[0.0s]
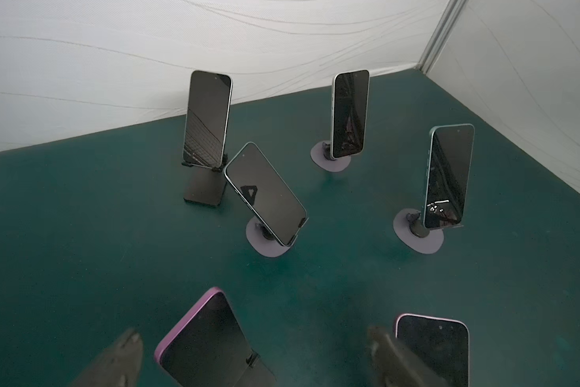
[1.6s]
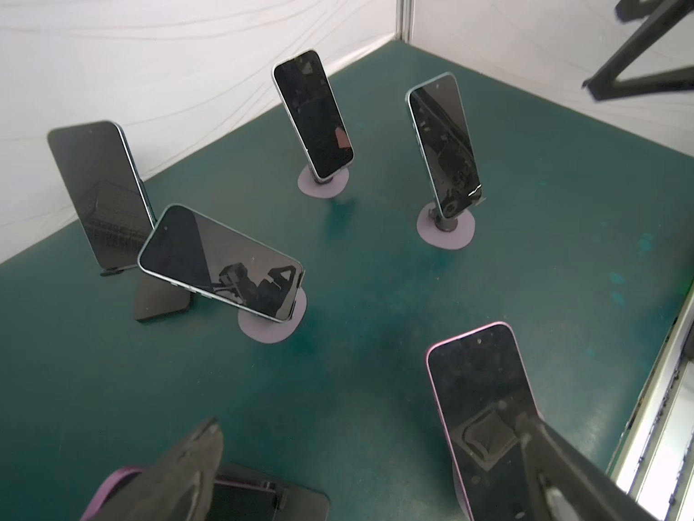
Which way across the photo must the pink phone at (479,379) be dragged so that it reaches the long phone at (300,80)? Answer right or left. left
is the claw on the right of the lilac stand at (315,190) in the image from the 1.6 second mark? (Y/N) Y
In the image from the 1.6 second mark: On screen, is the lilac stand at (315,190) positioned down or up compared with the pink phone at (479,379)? up
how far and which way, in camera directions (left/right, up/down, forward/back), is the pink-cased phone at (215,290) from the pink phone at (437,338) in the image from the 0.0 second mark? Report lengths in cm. left 21.5 cm, up 5.5 cm and back 3.2 cm
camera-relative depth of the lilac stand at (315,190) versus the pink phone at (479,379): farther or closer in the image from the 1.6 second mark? farther
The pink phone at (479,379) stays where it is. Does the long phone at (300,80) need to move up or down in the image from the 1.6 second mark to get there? down
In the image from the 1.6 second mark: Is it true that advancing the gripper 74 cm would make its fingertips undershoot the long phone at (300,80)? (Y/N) N
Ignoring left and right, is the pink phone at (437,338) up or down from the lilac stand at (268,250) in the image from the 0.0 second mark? down
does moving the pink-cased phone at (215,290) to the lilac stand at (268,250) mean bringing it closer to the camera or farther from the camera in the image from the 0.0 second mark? farther
